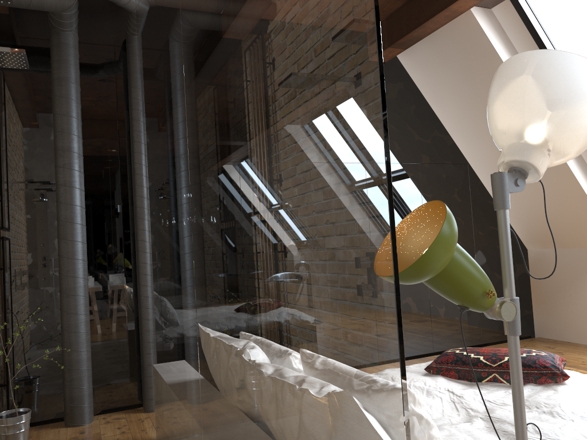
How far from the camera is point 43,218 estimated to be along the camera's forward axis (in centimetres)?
393

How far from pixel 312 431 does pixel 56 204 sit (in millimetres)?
3338

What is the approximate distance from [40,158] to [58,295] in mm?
1069

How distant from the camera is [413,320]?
5.21 m

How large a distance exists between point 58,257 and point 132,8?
190 centimetres

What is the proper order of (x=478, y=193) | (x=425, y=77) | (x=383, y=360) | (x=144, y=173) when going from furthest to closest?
(x=478, y=193) → (x=425, y=77) → (x=144, y=173) → (x=383, y=360)

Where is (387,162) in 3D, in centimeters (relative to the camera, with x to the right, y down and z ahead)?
(14, -9, 78)

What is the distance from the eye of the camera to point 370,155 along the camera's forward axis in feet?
2.68

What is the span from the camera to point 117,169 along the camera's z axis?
13.7ft

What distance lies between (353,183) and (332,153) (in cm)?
9

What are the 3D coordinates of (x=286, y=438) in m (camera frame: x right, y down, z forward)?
(-0.02, 0.52, 1.20)

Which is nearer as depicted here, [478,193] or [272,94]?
[272,94]

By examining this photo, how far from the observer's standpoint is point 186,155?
2.12m

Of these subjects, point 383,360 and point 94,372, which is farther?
point 94,372

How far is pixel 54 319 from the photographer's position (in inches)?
154

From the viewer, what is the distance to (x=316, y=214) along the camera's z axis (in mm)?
1005

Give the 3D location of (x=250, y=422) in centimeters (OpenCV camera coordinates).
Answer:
(-12, 58, 144)

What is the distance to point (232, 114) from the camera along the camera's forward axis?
59.0 inches

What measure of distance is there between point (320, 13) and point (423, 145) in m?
4.68

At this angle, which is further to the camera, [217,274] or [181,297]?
[181,297]

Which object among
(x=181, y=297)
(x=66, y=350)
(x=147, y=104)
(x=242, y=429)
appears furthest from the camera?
(x=66, y=350)

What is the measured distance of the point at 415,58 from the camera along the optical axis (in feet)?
17.1

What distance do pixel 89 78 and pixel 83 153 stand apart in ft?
2.04
